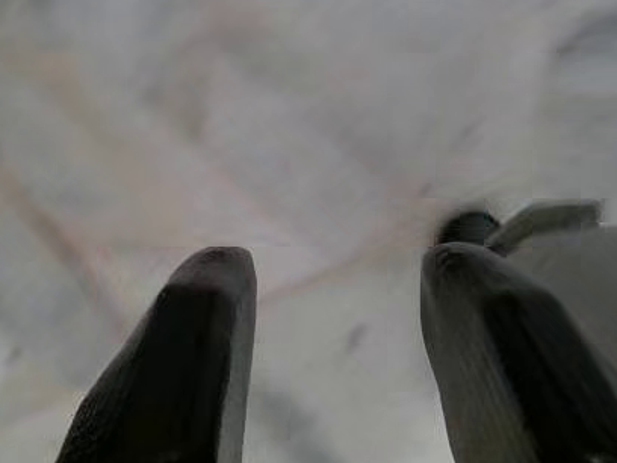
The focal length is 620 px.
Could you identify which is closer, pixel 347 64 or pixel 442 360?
pixel 442 360

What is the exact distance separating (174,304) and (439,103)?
1.813 feet

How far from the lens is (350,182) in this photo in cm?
61.5

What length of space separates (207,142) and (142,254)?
142mm

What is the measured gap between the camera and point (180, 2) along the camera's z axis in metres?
0.631

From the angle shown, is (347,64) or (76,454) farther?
(347,64)

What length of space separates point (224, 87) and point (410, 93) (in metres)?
0.188

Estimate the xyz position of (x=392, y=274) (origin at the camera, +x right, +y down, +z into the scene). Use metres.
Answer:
(0.084, 0.043, 0.621)

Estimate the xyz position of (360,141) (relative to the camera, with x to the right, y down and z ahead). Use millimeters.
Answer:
(51, -89, 608)

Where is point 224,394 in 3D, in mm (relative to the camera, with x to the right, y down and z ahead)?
(-9, 17, 64)

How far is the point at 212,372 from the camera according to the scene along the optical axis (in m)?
0.065

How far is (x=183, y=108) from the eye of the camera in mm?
637

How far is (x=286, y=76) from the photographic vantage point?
0.610 metres

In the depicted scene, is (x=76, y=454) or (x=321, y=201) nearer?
(x=76, y=454)

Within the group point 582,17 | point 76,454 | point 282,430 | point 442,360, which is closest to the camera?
point 76,454

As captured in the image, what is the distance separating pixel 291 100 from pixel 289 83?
17mm

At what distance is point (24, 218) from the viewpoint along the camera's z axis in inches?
29.03

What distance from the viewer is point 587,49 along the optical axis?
0.564 m

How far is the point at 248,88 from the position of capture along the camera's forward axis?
0.619m

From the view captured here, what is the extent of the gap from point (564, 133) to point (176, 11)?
16.08 inches

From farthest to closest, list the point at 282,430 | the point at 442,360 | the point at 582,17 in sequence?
the point at 282,430
the point at 582,17
the point at 442,360

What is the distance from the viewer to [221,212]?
2.100 feet

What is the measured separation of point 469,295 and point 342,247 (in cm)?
54.8
